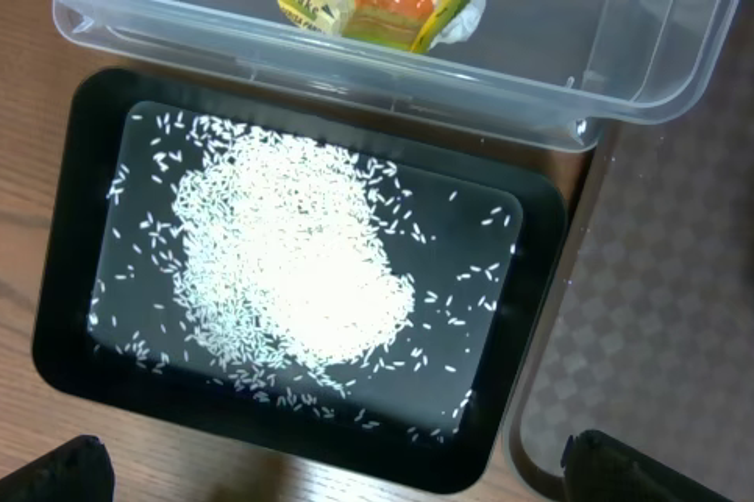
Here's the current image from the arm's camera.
- Exceeds 40 centimeters in width: the black tray at [434, 465]?
- Nope.
- longest dimension the black tray at [434, 465]
No need to be exact.
- Maybe 28 centimeters.
- What distance separates the black tray at [434, 465] from the camera? No need to be exact.
- It's roughly 31 centimeters from the lens.
